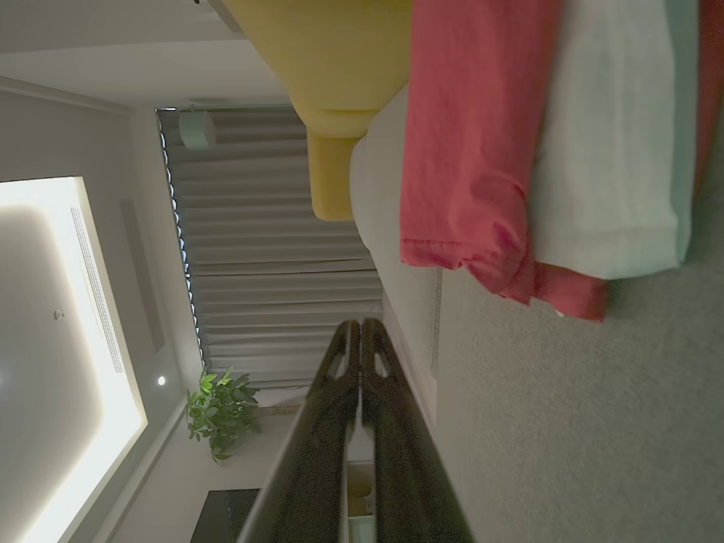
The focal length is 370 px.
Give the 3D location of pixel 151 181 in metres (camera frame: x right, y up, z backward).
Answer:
(-1.968, 0.843, -3.511)

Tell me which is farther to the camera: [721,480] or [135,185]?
[135,185]

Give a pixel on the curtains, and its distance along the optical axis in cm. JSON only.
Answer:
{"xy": [265, 249], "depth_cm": 377.5}

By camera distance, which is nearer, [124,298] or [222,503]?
[222,503]

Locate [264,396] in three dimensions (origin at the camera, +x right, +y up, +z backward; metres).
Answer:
(-1.097, -1.401, -4.061)

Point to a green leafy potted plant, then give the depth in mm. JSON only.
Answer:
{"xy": [222, 410], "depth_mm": 3274}

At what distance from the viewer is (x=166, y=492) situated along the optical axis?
2.850 metres

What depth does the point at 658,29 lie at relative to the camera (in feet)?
0.350

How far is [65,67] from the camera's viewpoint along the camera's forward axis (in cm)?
187.5

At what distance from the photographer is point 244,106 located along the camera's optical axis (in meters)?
3.422

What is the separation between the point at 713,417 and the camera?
0.356 feet

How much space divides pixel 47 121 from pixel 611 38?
3.258 m

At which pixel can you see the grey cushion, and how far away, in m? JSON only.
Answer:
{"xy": [629, 414], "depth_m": 0.140}

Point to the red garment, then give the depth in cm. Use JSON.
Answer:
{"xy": [470, 151], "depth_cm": 16.9}

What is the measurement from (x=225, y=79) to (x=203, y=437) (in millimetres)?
2949

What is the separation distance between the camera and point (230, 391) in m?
3.383

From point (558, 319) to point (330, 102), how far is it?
130.8 centimetres

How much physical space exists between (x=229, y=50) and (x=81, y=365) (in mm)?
2642

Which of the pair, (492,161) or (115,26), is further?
(115,26)

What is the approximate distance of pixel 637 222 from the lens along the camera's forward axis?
0.123m

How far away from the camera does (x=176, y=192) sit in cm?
359.0
